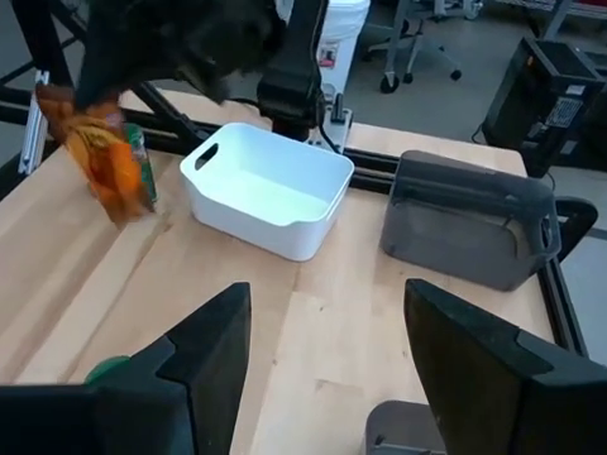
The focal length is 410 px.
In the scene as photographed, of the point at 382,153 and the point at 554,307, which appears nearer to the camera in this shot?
the point at 554,307

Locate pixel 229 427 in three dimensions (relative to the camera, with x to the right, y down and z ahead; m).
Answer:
(-0.015, 0.042, 0.084)

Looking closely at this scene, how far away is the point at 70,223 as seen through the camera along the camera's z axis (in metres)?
0.524

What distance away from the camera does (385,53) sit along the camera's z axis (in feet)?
9.685

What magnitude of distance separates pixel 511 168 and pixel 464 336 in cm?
71.5

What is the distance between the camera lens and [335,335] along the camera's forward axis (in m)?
0.448

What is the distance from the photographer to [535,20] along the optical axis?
383.8 cm

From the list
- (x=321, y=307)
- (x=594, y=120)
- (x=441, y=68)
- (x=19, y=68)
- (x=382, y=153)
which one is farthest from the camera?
(x=441, y=68)

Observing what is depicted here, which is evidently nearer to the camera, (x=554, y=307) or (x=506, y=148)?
(x=554, y=307)

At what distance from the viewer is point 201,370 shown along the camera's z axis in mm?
64

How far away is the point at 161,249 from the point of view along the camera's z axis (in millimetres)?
508

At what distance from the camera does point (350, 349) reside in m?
0.438

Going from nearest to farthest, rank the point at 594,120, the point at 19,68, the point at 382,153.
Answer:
the point at 382,153, the point at 594,120, the point at 19,68

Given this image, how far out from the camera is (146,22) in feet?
0.895

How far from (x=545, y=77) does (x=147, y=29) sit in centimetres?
206.0

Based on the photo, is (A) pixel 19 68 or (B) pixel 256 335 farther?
(A) pixel 19 68

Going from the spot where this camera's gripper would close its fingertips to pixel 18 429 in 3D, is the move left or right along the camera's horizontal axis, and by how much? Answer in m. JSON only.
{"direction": "left", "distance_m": 0.031}

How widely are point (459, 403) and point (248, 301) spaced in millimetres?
50

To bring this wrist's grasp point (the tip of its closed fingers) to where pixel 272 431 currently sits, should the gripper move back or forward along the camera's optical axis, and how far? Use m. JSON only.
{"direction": "forward", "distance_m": 0.262}

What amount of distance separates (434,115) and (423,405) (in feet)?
7.993

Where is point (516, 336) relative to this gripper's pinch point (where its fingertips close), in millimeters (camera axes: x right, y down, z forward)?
(33, 1, -34)

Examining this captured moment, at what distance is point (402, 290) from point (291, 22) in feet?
1.191

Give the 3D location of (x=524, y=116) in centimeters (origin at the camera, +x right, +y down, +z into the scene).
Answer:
(107.3, -53.9, 203.4)

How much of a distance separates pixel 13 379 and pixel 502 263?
0.531 meters

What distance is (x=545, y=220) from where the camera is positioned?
0.507 m

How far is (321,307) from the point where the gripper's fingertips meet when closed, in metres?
0.370

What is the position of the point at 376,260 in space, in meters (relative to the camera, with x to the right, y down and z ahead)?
(0.092, 0.043, 0.530)
